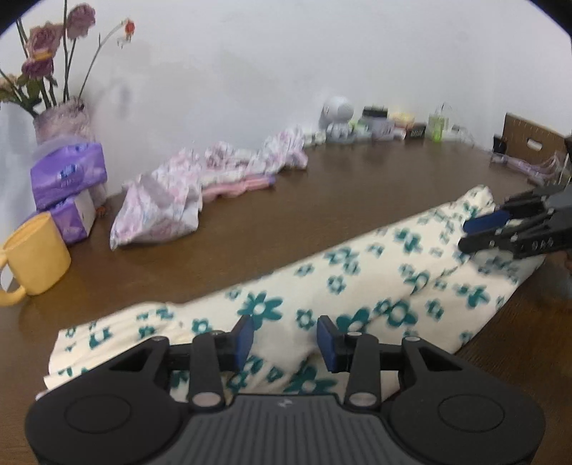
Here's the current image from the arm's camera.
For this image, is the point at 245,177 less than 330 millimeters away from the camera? no
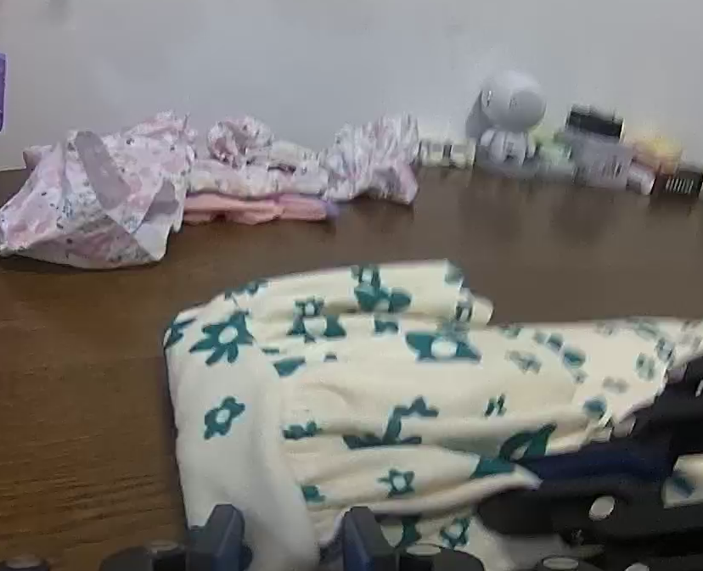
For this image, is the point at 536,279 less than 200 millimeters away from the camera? no
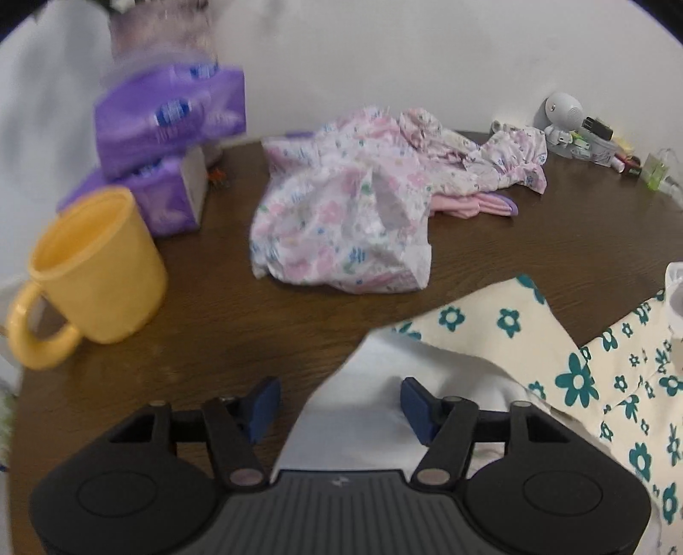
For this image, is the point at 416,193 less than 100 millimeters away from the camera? no
